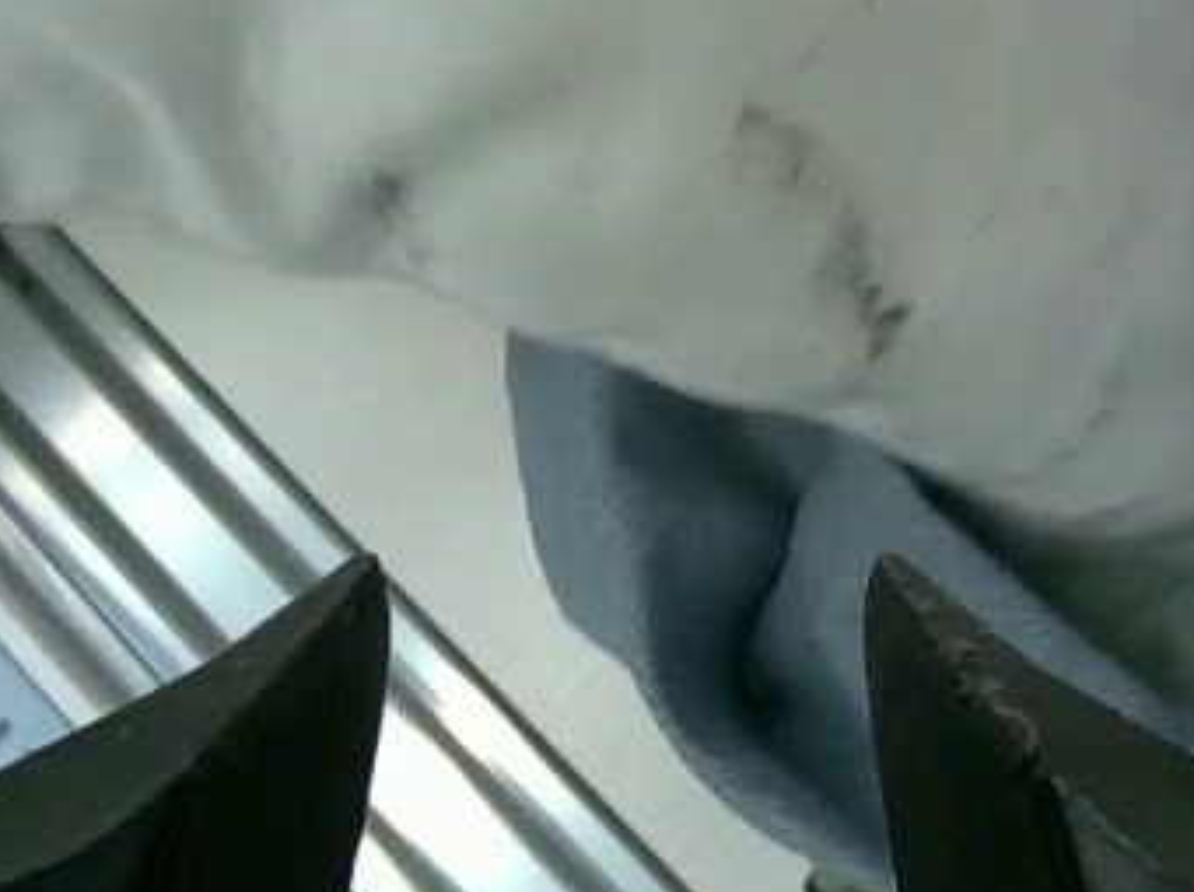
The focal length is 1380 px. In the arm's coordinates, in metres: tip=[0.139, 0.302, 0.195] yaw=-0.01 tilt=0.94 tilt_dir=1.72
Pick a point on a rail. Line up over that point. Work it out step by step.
Rail: pixel (173, 452)
Where the gripper would land: (764, 527)
Error right in the picture ≈ -0.159 m
Error up in the picture ≈ 0.014 m
Picture right, in the arm's axes = (cos(yaw), sin(yaw)) = (cos(-0.01), sin(-0.01)) = (1.000, -0.010)
Picture up, in the arm's axes = (-sin(yaw), cos(yaw)) = (0.010, 1.000)
Move = error right × picture right + error up × picture up = -0.159 × (1.000, -0.010) + 0.014 × (0.010, 1.000) = (-0.159, 0.016) m
Target = tip + move = (0.139, 0.302) + (-0.159, 0.016) = (-0.020, 0.318) m
Length of the move = √((-0.159)² + 0.016²) = 0.160 m
Lined up to begin with (within 0.02 m)? 0.160 ≥ 0.02, so no
